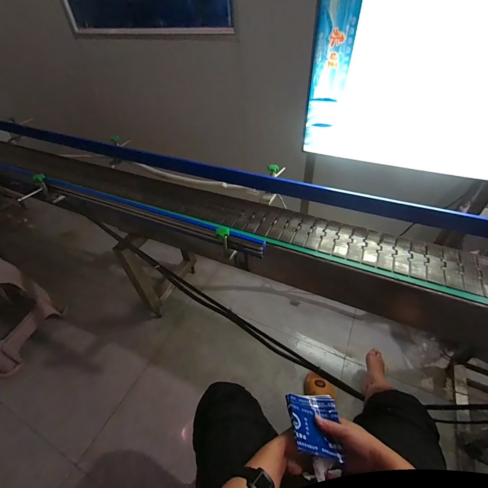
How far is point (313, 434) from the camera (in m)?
0.478
